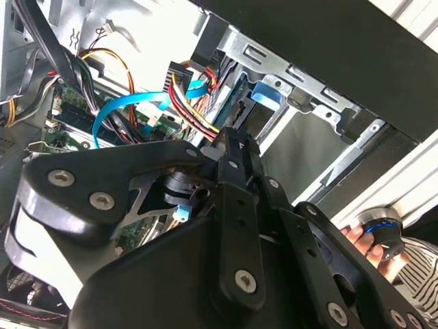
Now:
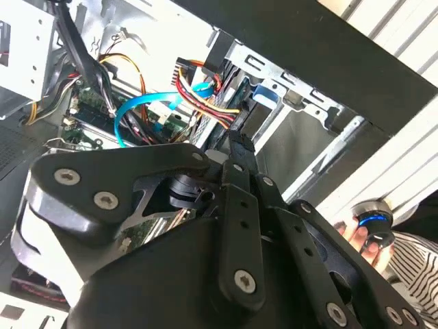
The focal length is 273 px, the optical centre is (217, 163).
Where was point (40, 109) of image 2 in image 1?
[21, 110]
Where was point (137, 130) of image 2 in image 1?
[124, 133]
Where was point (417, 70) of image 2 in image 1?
hidden
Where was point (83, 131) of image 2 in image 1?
[68, 133]
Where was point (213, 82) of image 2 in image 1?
[207, 79]
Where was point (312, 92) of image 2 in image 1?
[323, 91]
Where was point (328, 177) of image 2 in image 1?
[340, 189]
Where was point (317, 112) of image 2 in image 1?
[329, 115]
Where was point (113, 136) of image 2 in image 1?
[100, 139]
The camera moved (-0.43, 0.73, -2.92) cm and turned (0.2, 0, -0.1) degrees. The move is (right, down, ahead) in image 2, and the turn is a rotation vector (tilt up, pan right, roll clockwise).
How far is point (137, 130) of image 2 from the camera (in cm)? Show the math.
Same point in image 1: (124, 133)
Lens distortion: small
Without the rotation = (124, 133) rotated by (-0.2, 0, 0.1) degrees = (124, 134)
Disparity in x = 124 - 137 = -13 px
Pixels from centre = 124 - 217 = -93 px
Depth = (focal length · move right - pixels from centre · move ahead) / disparity = (273 · (-0.43) - (-93) · (-2.92)) / (-13) = (-117.39 - 271.56) / (-13) = -388.95 / (-13) = 29.9 cm
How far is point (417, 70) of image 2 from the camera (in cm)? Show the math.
Same point in image 1: hidden, so can't triangulate
Depth ≈ 32.2 cm
